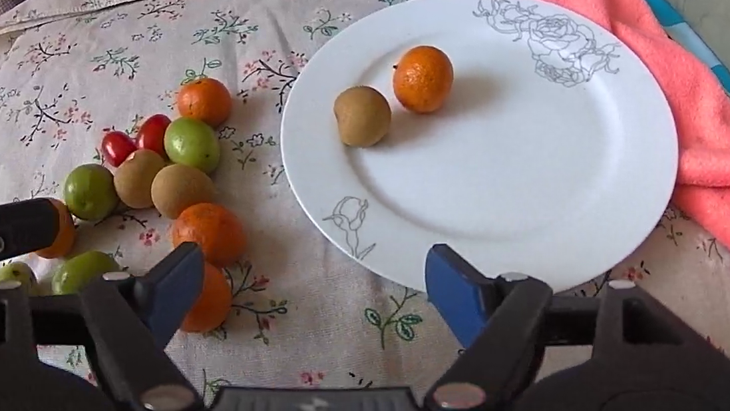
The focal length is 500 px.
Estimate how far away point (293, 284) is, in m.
0.21
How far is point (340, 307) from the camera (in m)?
0.20
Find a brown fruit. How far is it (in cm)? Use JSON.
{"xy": [361, 110], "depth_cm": 23.8}
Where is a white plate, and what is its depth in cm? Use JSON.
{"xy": [546, 164], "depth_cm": 21.9}
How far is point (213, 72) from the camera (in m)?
0.32
